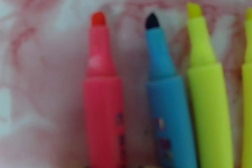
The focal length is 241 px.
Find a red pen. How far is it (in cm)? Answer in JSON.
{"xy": [103, 109], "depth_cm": 8.6}
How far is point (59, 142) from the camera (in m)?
0.097
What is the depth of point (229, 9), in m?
0.104
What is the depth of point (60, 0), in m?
0.101
